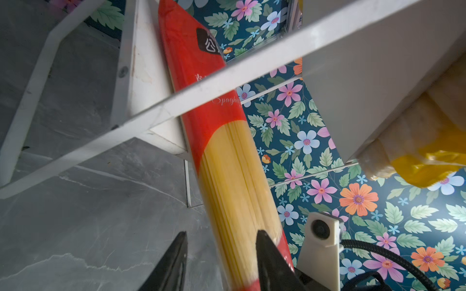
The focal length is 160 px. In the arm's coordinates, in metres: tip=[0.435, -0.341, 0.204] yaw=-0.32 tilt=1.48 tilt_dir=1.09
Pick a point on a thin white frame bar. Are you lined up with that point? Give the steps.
Thin white frame bar: at (156, 111)
Where the gripper would land, going straight down: (216, 242)
Gap right in the picture ≈ -0.070 m
Gap up in the picture ≈ 0.030 m
Picture right, in the arm's axes = (cos(yaw), sin(yaw)) = (cos(-0.32), sin(-0.32)) = (0.949, -0.315)
Picture up, in the arm's axes = (-sin(yaw), cos(yaw)) = (0.315, 0.949)
Move = gap right × picture right + gap up × picture up = -0.070 × (0.949, -0.315) + 0.030 × (0.315, 0.949) = (-0.057, 0.051) m
New position = tip + move = (0.435, -0.341) + (-0.057, 0.051) = (0.378, -0.290) m
Distance to move = √((-0.057)² + 0.051²) = 0.076 m
Lined up (within 0.02 m)? 0.076 ≥ 0.02, so no
